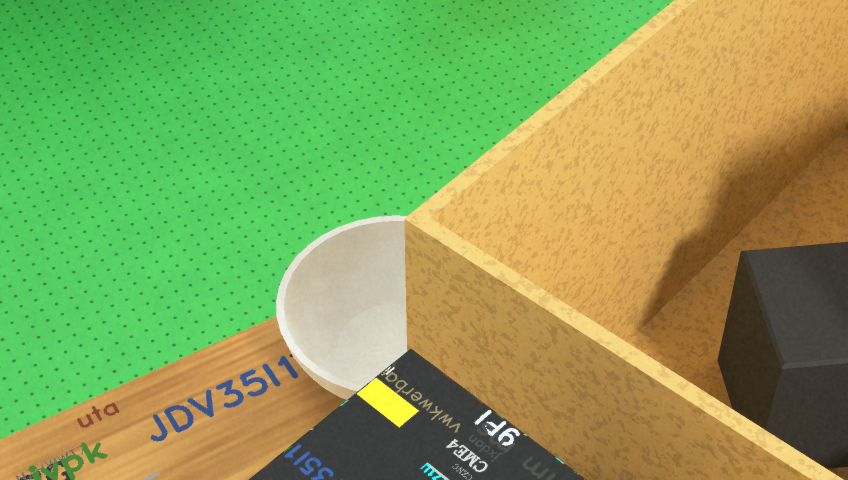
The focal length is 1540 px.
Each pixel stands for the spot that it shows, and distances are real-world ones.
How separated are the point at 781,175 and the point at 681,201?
0.10 m

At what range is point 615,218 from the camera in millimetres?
548

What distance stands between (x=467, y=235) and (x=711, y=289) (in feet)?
0.69

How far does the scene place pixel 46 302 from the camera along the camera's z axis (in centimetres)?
160.0

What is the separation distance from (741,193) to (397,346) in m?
0.16

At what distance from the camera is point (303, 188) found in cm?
171.2

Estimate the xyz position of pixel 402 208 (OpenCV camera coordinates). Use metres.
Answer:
(-0.024, -0.035, 1.690)

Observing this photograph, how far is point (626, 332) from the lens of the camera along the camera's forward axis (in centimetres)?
61.7

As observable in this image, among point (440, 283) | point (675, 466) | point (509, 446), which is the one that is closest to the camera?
point (509, 446)

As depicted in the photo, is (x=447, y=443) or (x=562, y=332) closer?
(x=447, y=443)

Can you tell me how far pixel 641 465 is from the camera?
42.8 centimetres

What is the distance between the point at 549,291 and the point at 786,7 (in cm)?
14.5

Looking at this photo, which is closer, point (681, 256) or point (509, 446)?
point (509, 446)

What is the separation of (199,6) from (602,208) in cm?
147.0

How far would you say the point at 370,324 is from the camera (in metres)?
0.63

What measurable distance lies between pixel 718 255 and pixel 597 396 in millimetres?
248

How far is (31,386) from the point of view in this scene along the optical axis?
60.02 inches

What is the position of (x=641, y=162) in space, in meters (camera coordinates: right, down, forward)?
(0.077, -0.027, 0.541)

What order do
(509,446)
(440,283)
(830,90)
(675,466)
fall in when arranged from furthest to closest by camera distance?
(830,90), (440,283), (675,466), (509,446)

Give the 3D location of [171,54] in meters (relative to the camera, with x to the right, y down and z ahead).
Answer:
(-0.308, -0.226, 1.871)

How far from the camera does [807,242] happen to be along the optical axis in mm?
661

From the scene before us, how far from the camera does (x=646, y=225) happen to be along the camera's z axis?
57.5 centimetres
